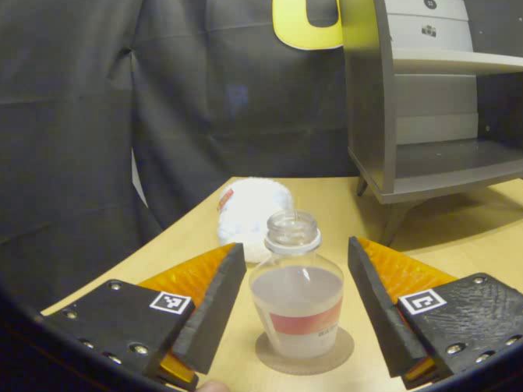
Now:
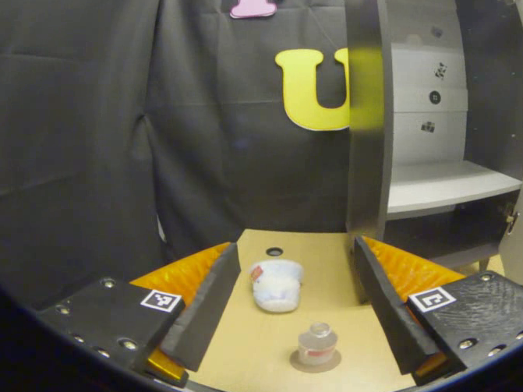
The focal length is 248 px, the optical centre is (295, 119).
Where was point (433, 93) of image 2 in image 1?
[428, 0]
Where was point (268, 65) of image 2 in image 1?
out of view
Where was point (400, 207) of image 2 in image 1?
[407, 52]
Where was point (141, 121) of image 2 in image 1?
[126, 55]
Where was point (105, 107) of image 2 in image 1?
[93, 37]
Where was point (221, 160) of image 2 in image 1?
[206, 91]
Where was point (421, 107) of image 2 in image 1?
[417, 10]
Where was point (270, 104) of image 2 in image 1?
[259, 27]
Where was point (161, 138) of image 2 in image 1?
[146, 73]
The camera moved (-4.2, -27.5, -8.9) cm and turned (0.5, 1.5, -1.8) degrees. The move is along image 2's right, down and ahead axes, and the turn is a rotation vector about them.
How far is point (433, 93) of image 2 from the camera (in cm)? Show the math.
Match in image 1: (428, 0)
Lens distortion: too large to triangulate
Estimated depth ~ 65.5 cm
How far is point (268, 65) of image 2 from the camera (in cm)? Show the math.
Match in image 1: out of view, so can't triangulate
Estimated depth ~ 85.0 cm
